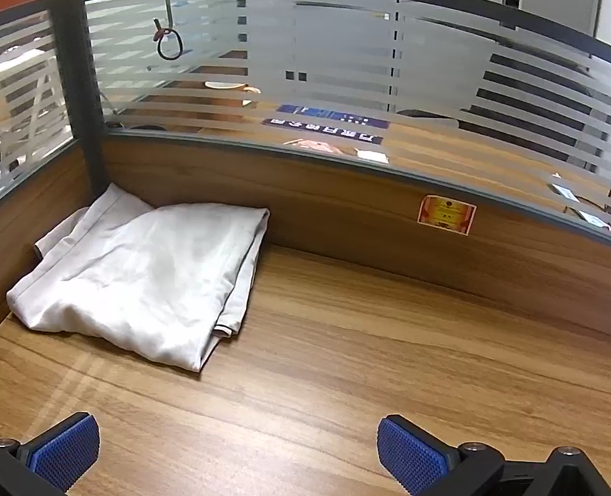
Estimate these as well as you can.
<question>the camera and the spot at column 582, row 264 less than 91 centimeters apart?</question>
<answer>Yes.</answer>
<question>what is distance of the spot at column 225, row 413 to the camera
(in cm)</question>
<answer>32.4 centimeters.</answer>
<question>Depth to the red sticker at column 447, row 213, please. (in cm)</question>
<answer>40.8 centimeters.</answer>
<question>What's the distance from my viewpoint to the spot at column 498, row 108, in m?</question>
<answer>0.352 meters.</answer>
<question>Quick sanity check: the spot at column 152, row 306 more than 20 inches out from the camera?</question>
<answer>No.</answer>
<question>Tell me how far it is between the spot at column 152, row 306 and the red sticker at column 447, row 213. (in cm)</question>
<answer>29.1 centimeters.</answer>
